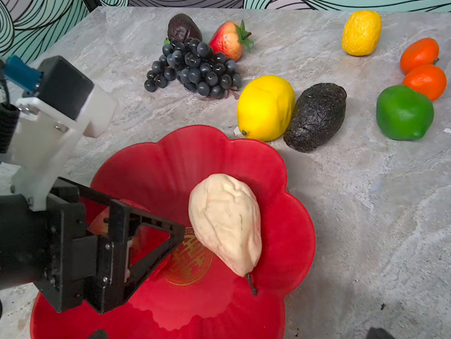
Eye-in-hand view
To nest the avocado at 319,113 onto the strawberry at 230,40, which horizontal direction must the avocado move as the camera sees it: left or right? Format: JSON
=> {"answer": "left"}
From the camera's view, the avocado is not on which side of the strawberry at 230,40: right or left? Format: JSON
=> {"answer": "left"}
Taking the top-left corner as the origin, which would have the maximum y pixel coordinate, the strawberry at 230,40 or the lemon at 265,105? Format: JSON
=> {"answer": "the lemon"}
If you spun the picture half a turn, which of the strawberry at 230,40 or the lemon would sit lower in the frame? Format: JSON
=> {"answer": "the strawberry"}
